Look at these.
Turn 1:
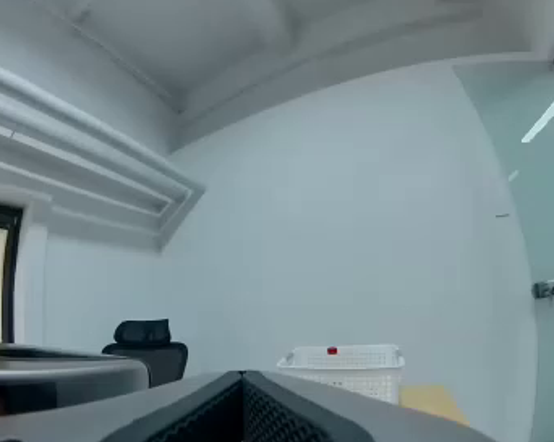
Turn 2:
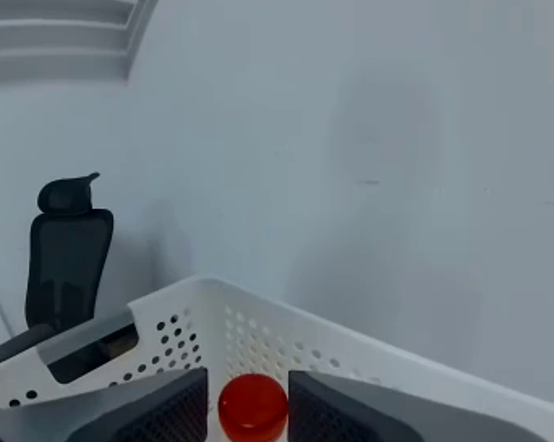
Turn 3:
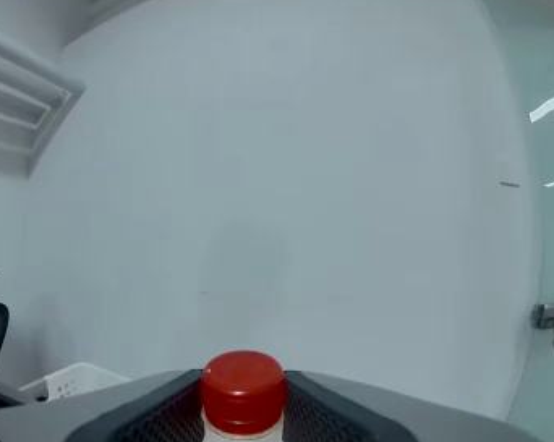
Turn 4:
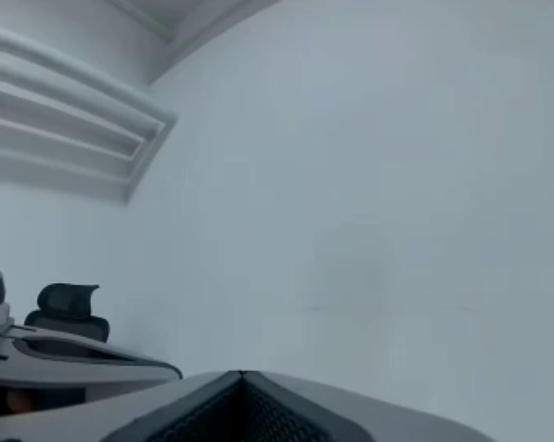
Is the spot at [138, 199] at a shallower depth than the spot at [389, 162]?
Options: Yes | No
No

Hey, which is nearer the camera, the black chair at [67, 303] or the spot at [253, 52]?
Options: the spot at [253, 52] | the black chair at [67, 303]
the black chair at [67, 303]

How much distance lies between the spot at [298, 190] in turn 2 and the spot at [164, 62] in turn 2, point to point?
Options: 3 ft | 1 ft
3 ft

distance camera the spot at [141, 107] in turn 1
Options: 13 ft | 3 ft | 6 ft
6 ft

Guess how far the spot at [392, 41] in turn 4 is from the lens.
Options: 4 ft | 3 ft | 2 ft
3 ft

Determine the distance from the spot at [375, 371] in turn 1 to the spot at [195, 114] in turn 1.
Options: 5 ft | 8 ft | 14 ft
8 ft

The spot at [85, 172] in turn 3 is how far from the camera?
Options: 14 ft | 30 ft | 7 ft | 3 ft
3 ft

